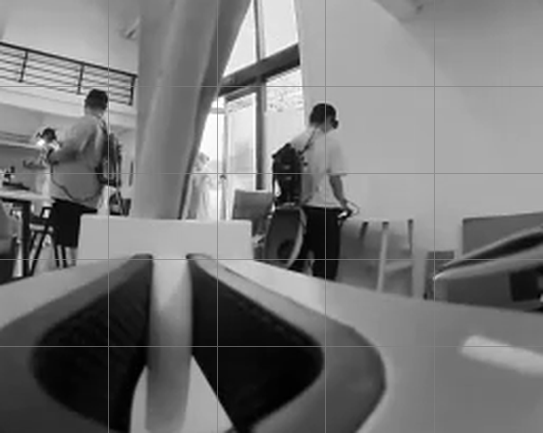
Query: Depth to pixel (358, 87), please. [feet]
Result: 9.4 feet.
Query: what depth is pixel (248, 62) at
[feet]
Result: 14.2 feet.
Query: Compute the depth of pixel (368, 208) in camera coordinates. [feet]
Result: 9.6 feet.
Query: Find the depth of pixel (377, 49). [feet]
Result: 8.8 feet.
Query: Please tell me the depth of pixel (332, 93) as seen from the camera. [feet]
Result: 10.1 feet.
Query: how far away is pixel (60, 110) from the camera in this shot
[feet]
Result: 16.7 feet.
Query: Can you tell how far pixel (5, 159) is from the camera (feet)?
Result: 18.0 feet.
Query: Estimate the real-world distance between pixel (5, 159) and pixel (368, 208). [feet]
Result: 23.8 feet.
